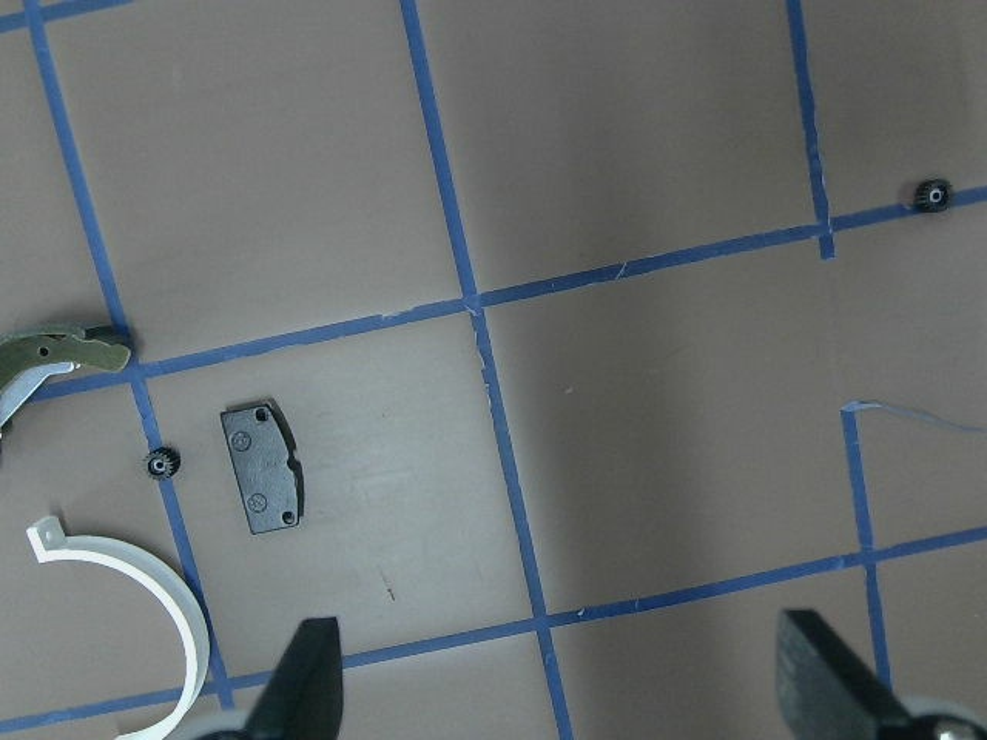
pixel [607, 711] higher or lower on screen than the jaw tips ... lower
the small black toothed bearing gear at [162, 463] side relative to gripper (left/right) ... left
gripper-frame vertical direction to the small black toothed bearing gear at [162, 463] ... down
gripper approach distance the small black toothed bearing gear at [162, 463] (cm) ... 33.1
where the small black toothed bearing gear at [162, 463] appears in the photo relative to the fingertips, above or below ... above
